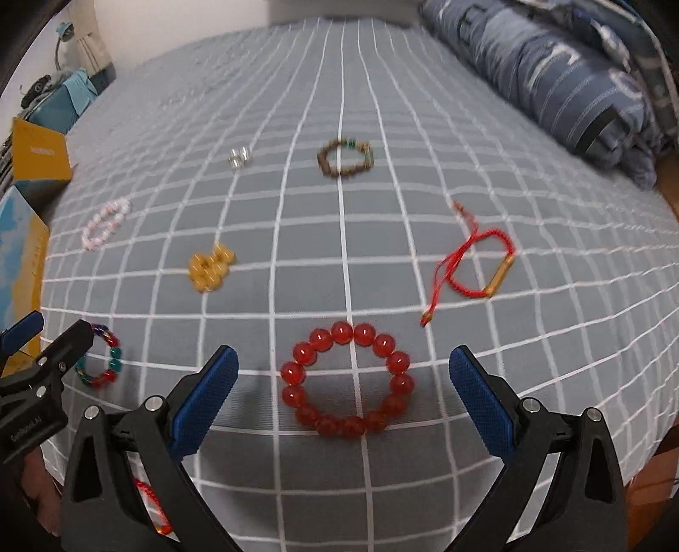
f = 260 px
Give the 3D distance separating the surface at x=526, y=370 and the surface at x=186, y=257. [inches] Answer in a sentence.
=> It comes to 10.4 in.
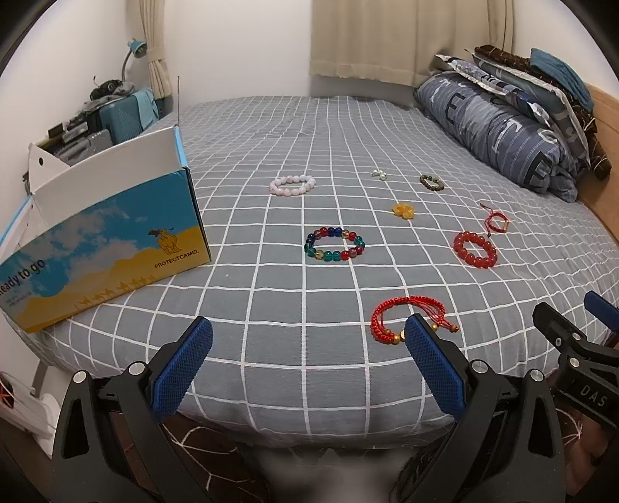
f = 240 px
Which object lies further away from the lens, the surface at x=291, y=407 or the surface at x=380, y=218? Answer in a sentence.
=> The surface at x=380, y=218 is farther.
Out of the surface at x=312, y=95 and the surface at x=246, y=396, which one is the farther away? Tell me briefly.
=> The surface at x=312, y=95, by depth.
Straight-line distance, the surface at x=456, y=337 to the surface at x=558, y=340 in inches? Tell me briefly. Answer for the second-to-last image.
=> Roughly 3.7 in in a straight line.
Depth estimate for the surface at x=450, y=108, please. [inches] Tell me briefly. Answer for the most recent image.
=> Close to 28.5 in.
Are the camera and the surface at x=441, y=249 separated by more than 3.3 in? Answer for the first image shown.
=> yes
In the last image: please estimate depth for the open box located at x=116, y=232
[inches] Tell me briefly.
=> 6.7 in, roughly.
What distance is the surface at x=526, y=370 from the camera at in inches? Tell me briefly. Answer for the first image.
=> Depth: 5.6 in.
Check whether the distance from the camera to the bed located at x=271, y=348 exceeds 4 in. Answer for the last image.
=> yes
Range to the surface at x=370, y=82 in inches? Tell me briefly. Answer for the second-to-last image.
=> 15.1 in from the camera.
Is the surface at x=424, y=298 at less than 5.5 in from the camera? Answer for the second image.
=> no
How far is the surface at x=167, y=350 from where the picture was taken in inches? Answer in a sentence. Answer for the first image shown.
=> It's 5.6 in away.
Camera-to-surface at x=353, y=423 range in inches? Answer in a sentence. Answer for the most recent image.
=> The camera is 6.0 in from the surface at x=353, y=423.
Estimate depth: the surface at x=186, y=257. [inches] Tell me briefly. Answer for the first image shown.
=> 6.9 in or so.
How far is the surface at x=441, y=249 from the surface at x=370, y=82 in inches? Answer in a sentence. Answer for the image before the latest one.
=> My estimate is 15.5 in.
